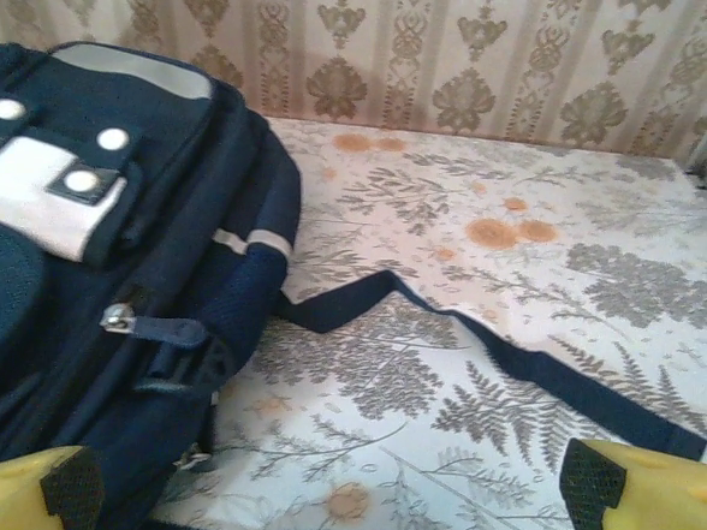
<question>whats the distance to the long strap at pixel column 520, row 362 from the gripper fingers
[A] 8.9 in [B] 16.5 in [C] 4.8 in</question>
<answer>[A] 8.9 in</answer>
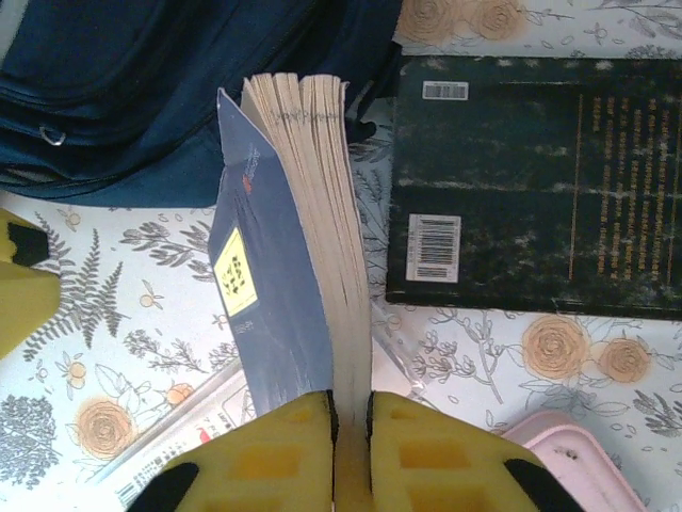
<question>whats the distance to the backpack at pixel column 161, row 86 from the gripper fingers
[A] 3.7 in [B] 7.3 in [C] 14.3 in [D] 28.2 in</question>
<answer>[B] 7.3 in</answer>
